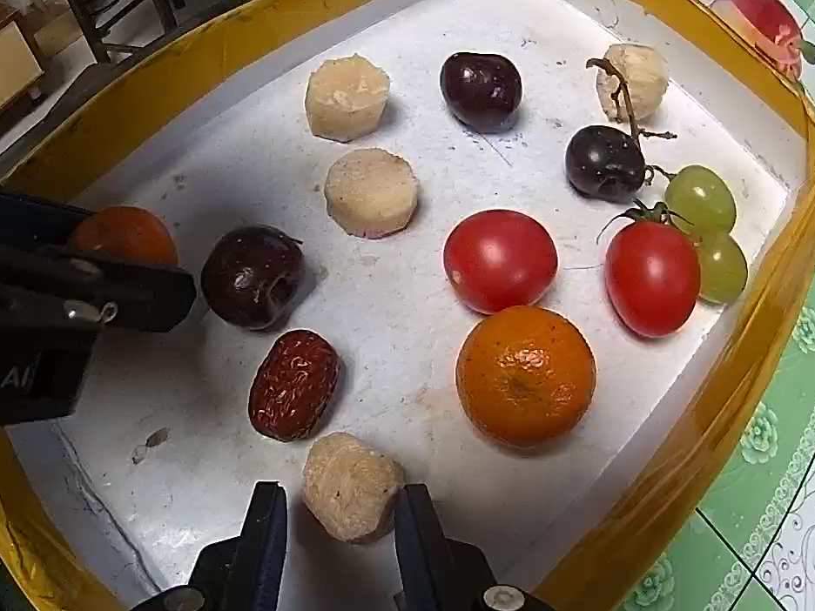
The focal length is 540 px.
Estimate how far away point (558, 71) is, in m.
0.188
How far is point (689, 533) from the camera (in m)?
0.129
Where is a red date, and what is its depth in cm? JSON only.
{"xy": [294, 386], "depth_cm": 13.5}
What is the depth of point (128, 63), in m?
0.219
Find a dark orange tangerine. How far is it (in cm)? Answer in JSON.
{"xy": [124, 238], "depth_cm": 14.4}
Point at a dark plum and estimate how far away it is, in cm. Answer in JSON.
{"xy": [252, 278], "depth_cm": 14.1}
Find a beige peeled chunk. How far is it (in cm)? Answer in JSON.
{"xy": [351, 487], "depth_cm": 11.5}
